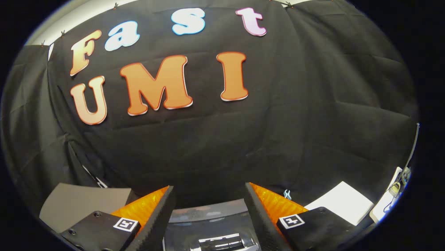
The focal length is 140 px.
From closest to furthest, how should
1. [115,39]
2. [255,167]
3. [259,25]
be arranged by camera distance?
[115,39] < [259,25] < [255,167]

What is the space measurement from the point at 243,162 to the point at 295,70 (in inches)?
32.55

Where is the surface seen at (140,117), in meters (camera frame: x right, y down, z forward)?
(-0.445, -0.054, 0.684)

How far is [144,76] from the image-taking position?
24.59 inches

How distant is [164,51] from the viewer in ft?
2.01

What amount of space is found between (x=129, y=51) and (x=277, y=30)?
95.9 cm

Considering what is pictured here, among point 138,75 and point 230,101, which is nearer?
point 138,75

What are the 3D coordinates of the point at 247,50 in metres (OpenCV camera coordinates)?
(0.164, -0.517, 0.736)

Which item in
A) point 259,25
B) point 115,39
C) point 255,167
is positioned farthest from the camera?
point 255,167

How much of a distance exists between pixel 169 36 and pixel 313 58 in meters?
0.97

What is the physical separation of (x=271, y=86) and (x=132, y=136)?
91.6 centimetres

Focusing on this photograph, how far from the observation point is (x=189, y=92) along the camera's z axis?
2.377 feet

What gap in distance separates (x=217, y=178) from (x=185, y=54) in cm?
91.6

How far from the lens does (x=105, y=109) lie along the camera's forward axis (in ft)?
1.98

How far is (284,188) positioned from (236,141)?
0.77 m

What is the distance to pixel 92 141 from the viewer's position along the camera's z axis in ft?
2.11

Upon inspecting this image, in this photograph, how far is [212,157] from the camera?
2.869 feet

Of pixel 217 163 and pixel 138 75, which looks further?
pixel 217 163

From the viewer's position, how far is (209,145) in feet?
2.77

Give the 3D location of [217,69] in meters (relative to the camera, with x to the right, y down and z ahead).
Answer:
(-0.023, -0.351, 0.729)

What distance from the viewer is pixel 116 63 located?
1.785ft

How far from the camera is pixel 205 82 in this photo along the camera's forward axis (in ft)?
2.41

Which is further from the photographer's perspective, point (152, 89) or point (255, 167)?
point (255, 167)
